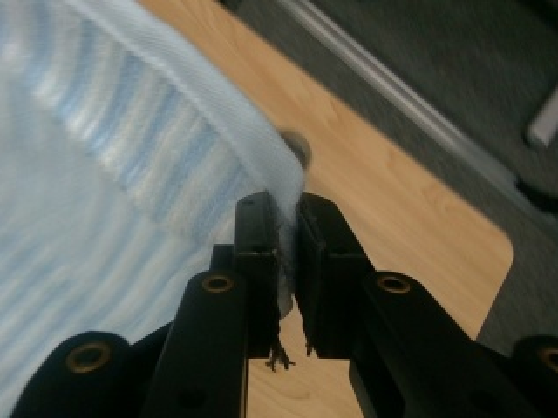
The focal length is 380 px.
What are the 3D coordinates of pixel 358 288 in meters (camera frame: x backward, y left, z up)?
(-0.081, -0.016, -0.017)

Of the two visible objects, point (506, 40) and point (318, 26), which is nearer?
point (318, 26)

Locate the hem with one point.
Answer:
[272,164]

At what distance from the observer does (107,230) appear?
11.54 inches

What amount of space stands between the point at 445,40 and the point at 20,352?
1.46m

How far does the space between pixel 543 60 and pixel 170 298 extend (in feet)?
5.36

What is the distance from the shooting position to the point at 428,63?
1282 millimetres

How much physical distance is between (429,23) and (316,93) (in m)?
1.15

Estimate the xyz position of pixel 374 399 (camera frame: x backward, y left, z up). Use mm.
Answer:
(-73, -18, -36)

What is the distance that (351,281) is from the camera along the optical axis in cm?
8.2

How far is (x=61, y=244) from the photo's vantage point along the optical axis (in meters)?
0.29

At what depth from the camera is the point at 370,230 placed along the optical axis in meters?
0.38

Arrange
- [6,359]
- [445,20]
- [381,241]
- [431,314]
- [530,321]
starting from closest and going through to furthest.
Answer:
[431,314], [6,359], [381,241], [530,321], [445,20]

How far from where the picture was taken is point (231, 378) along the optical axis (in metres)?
0.05

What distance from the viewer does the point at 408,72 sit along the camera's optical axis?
1.25m

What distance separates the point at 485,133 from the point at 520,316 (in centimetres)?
56.6

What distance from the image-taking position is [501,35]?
54.99 inches

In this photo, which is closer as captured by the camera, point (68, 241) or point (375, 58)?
point (68, 241)
